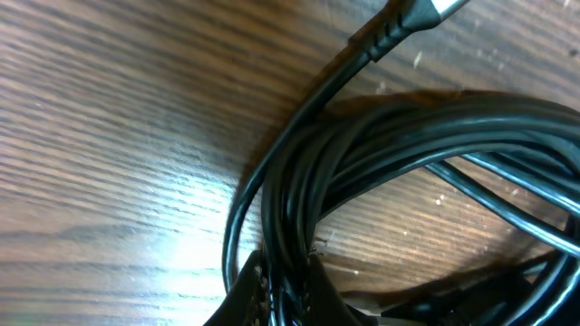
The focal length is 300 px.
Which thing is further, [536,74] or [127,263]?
[127,263]

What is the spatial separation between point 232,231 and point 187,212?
1.6 centimetres

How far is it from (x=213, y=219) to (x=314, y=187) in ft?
0.12

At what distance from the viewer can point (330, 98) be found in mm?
76

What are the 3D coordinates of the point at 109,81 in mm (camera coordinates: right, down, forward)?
(-46, -21, 73)

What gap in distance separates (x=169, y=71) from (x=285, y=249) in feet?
0.19

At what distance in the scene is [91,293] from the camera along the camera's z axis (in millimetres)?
117

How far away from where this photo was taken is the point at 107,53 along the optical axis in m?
0.07

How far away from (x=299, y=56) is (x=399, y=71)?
1.00 inches

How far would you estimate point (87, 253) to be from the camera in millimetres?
105

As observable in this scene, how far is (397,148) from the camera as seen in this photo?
0.08 meters

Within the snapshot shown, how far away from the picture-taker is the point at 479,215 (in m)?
0.10

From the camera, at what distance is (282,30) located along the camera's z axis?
0.224ft

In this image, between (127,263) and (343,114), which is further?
(127,263)

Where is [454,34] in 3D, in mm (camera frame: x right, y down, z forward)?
(39, -31, 70)

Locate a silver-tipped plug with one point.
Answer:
(433, 9)

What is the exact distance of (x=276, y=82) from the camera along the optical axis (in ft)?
0.24
